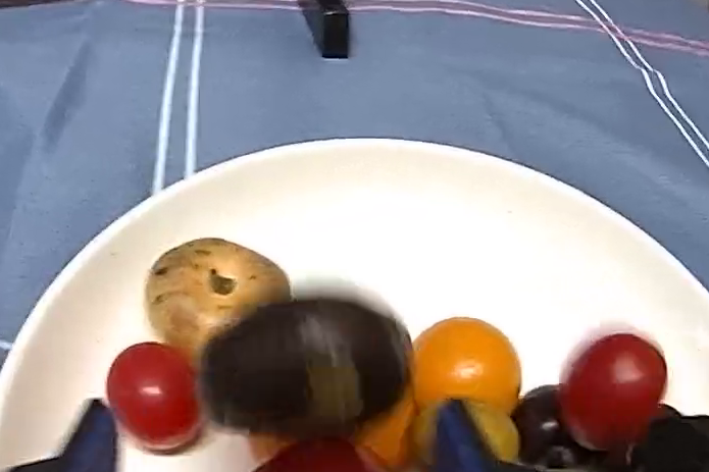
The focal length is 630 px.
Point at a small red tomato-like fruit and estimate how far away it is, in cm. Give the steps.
Pixel: (151, 399)
Endpoints: (142, 343), (161, 451)
Apparent span = √((161 − 142)² + (451 − 343)²) = 110 px
True span ≈ 3.1 cm
Distance = focal length × true span / apparent span = 630 × 3.1 / 110 = 17.8 cm
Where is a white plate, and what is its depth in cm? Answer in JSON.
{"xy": [428, 228], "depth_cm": 23.8}
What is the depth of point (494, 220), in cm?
23.6
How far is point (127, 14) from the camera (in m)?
0.376
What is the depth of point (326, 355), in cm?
12.9
